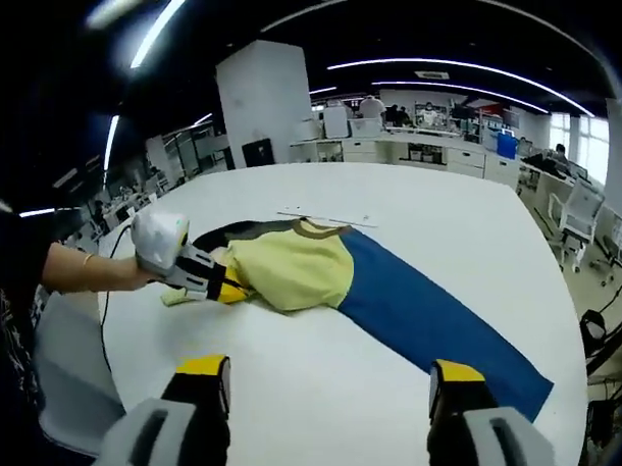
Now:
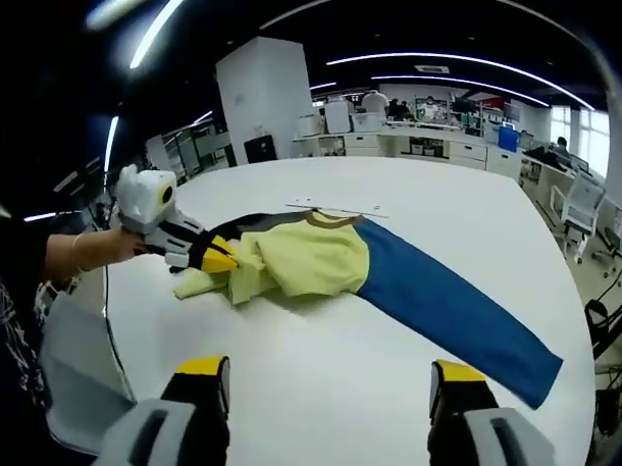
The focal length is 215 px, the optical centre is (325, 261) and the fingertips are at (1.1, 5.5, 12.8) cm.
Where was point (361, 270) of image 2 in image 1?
[344, 283]
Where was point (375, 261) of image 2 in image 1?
[359, 274]
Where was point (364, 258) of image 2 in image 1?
[348, 271]
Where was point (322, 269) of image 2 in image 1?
[306, 281]
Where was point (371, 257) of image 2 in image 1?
[356, 270]
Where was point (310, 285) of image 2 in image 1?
[293, 297]
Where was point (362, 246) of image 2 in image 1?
[347, 258]
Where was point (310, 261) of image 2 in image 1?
[294, 272]
